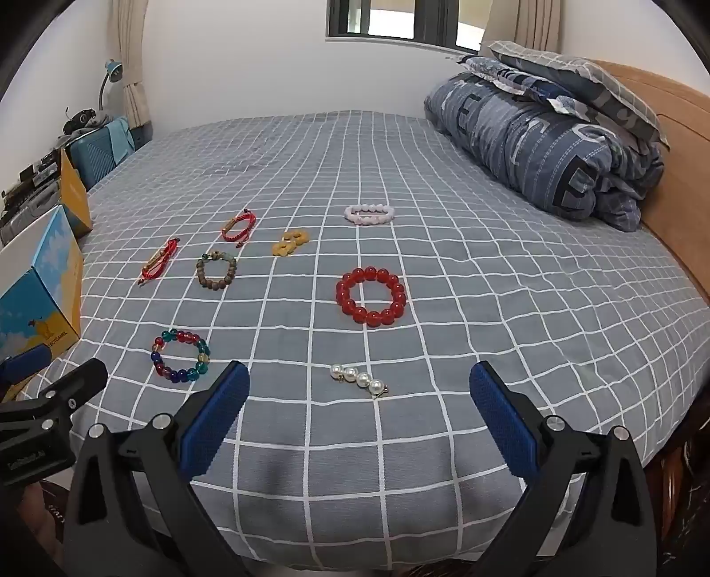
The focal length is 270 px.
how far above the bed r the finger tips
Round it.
The tips are 7 cm up.
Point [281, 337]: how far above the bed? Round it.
It's 0 cm up.
